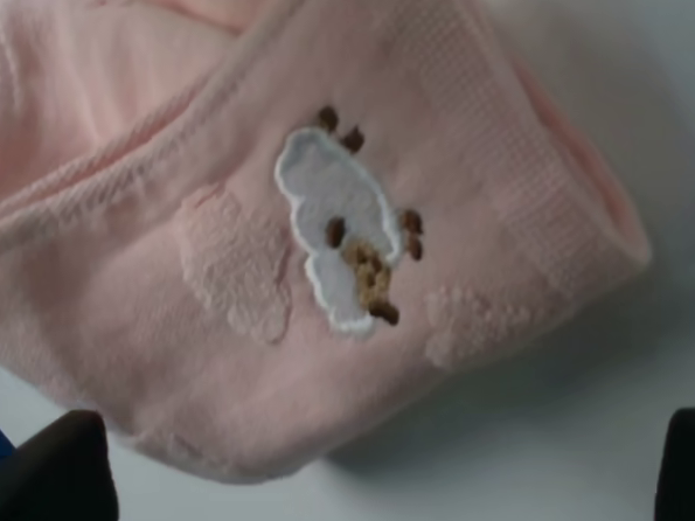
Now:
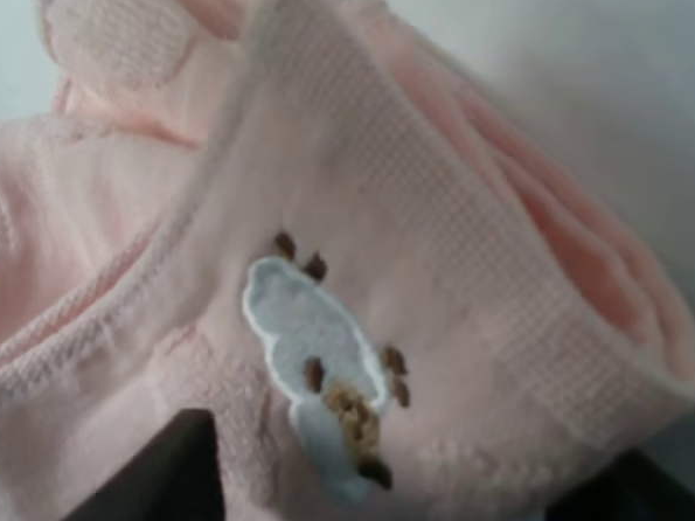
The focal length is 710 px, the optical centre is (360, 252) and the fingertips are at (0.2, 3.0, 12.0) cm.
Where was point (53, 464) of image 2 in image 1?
[78, 295]
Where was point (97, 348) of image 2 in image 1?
[127, 196]
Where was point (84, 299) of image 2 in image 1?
[115, 151]
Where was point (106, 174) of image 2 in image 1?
[127, 40]
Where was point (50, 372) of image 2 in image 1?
[81, 213]
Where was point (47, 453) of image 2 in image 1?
[73, 286]
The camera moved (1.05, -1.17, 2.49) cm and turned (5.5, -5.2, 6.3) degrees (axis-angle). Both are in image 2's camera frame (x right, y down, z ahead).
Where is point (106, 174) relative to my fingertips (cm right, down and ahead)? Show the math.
Match in image 1: (127, 40)
Lens distortion: small
Without the rotation = (127, 40) rotated by (-5.5, 5.2, -6.3) degrees = (184, 139)
Parallax in x = 184 - 106 = 78 px
Pixels from centre = 184 - 360 = -176 px
Depth = (focal length * move right - pixels from centre * move ahead) / parallax = (710 * 1.05 - (-176) * 2.49) / 78 = (745.5 - (-438.24)) / 78 = 1183.74 / 78 = 15.2 cm
Right of the camera = (x - centre x) * depth / focal length = (106 - 360) * 15.2 / 710 = -5.4 cm
Down from the camera = (y - centre y) * depth / focal length = (174 - 252) * 15.2 / 710 = -1.7 cm
Offset = (right, down, depth) - fingertips = (-5.4, -1.7, 15.2) - (0.2, 3.0, 12.0) = (-5.6, -4.7, 3.2) cm
Is that point where the fingertips would close? no
